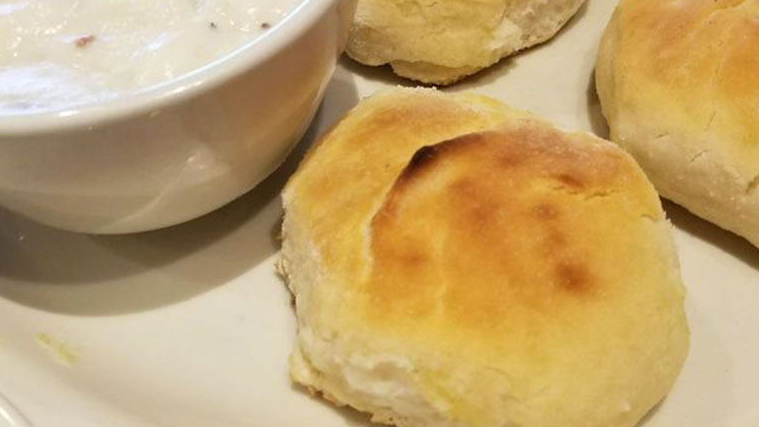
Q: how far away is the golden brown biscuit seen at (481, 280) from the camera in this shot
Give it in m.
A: 0.238 m
